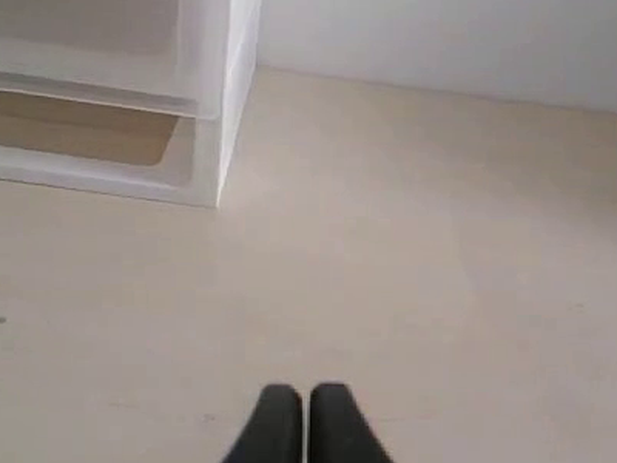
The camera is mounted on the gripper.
Q: What distance separates pixel (515, 70) from pixel (178, 54)?
A) 14.1 inches B) 27.9 inches
A: A)
Q: Is pixel (403, 178) further away from the camera than pixel (602, 39)?
A) No B) Yes
A: A)
Q: Give the depth of pixel (273, 357) relative to the camera.
A) 9.7 inches B) 14.7 inches
A: B)
Q: which of pixel (178, 54) and pixel (182, 383) does the camera see from farther away
A) pixel (182, 383) B) pixel (178, 54)
A: B)
